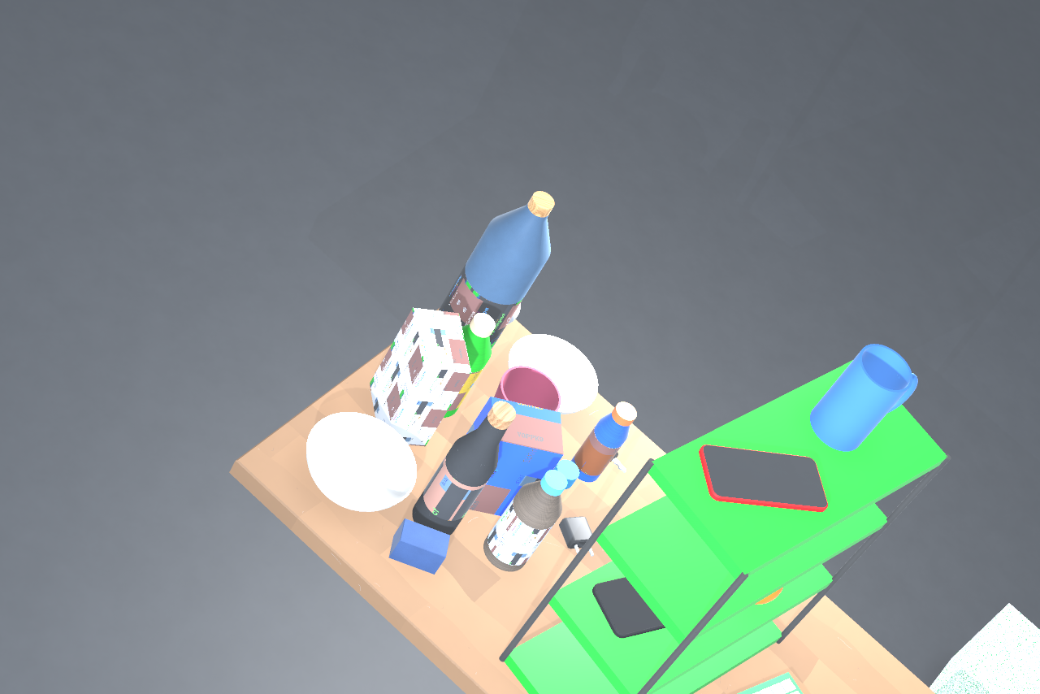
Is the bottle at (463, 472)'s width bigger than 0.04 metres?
Yes
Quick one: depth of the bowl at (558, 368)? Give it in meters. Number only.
2.96
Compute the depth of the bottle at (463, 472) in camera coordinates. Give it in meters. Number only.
2.60
